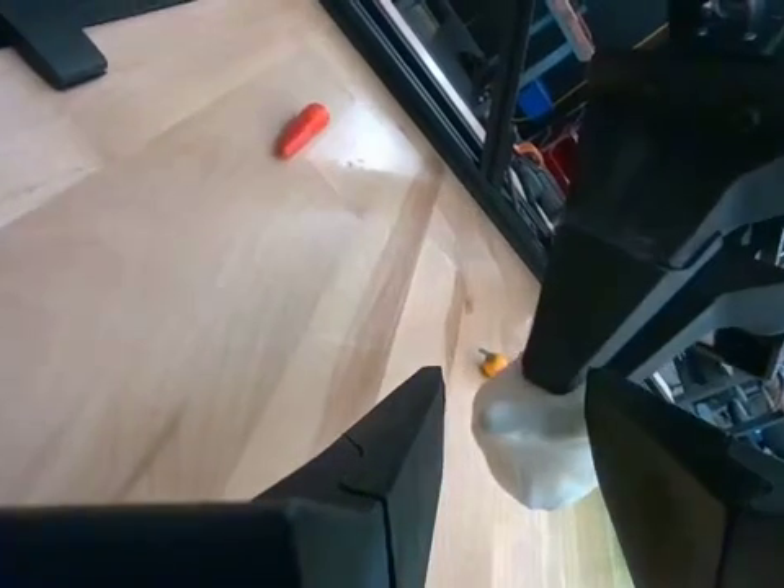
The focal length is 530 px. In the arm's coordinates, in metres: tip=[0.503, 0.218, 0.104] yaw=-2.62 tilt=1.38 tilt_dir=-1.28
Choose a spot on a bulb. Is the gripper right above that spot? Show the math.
Bulb: pixel (541, 454)
Spot straight below the gripper: (481, 406)
Gap right in the picture ≈ 0.015 m
Gap up in the picture ≈ -0.006 m
Picture right, in the arm's axes = (cos(yaw), sin(yaw)) = (cos(-2.62), sin(-2.62)) = (-0.867, -0.498)
Picture up, in the arm's axes = (-sin(yaw), cos(yaw)) = (0.498, -0.867)
Move = gap right · picture right + gap up · picture up = 0.015 · (-0.867, -0.498) + (-0.006) · (0.498, -0.867) = (-0.016, -0.002) m
Target = tip + move = (0.503, 0.218) + (-0.016, -0.002) = (0.487, 0.216) m
Distance to move = √((-0.016)² + (-0.002)²) = 0.016 m
Lined up (within 0.02 m)? 0.016 < 0.02, so yes
